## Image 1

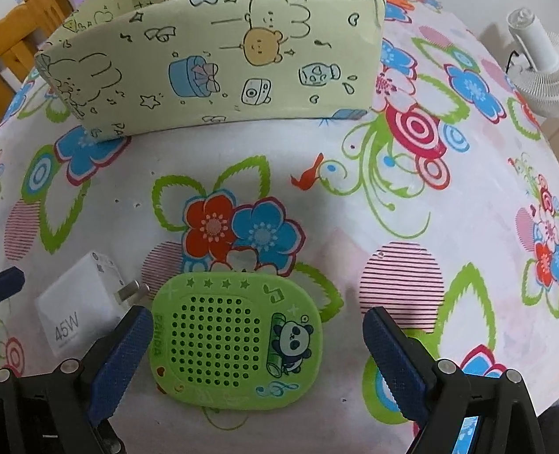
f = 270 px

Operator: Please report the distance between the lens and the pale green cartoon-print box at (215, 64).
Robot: 122mm or so.
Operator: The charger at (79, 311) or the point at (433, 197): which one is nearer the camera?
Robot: The charger at (79, 311) is the nearer one.
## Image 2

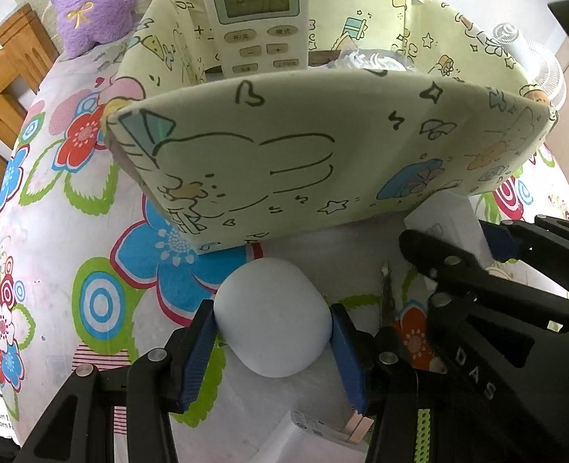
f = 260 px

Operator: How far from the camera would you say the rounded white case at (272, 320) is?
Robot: It's about 102mm away.
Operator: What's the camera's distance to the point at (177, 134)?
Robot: About 47mm from the camera.
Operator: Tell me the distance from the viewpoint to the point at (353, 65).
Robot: That's 155mm.
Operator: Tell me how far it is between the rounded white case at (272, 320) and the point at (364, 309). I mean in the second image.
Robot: ~52mm
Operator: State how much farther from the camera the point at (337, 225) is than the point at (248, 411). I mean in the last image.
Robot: It's 35mm deeper.
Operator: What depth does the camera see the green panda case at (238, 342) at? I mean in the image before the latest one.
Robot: The depth is 123mm.
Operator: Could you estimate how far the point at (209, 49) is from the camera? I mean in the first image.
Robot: It's roughly 112mm from the lens.
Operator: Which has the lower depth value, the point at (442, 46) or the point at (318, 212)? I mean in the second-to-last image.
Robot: Going with the point at (318, 212).
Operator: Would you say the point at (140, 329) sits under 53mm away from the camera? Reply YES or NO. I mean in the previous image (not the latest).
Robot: NO
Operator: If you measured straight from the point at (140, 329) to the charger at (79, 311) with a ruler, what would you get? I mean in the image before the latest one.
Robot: Best guess: 51mm.
